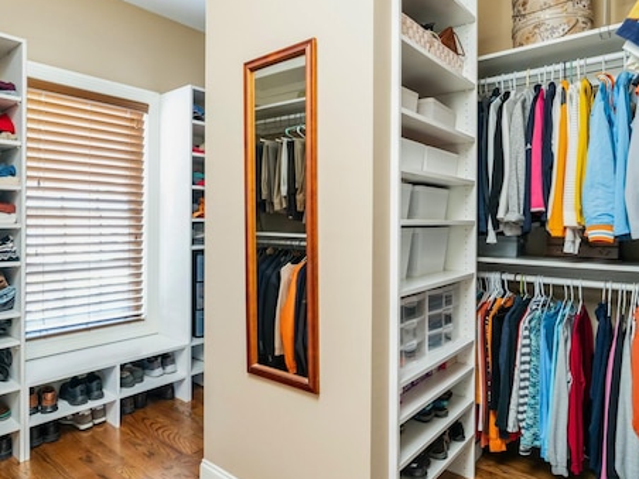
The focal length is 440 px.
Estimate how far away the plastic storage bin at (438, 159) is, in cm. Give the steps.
Edges: (423, 158), (457, 164)
True span ~ 14.9 cm
Apparent span = sqrt((457 - 423)**2 + (164 - 158)**2) = 35 px
Distance = focal length * true span / apparent span = 440 * 14.9 / 35 = 187.3 cm
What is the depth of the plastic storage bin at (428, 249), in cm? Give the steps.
Edges: (428, 227), (428, 275)
True span ~ 20.8 cm
Apparent span = 275 - 227 = 48 px
Distance = focal length * true span / apparent span = 440 * 20.8 / 48 = 190.7 cm
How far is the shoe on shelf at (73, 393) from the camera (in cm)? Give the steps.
Edges: (59, 394), (87, 394)
True span ~ 15.9 cm
Apparent span = 87 - 59 = 28 px
Distance = focal length * true span / apparent span = 440 * 15.9 / 28 = 249.9 cm
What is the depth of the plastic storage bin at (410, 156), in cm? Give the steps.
Edges: (411, 140), (411, 171)
True span ~ 11.7 cm
Apparent span = 171 - 140 = 31 px
Distance = focal length * true span / apparent span = 440 * 11.7 / 31 = 166.1 cm
